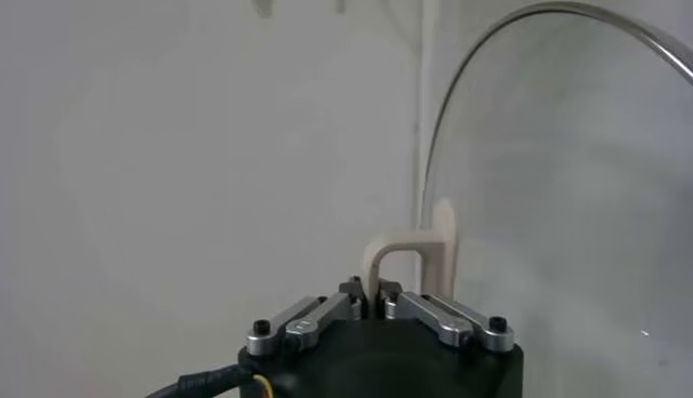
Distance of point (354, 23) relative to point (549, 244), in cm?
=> The 3D distance between point (549, 244) and point (354, 23) comes to 43.5 cm.
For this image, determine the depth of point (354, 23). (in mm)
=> The z-distance from the camera to point (354, 23) is 519 mm.
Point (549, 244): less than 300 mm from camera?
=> Yes
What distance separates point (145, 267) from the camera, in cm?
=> The distance between the lens and point (145, 267) is 53.1 cm.
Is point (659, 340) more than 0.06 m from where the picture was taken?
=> Yes
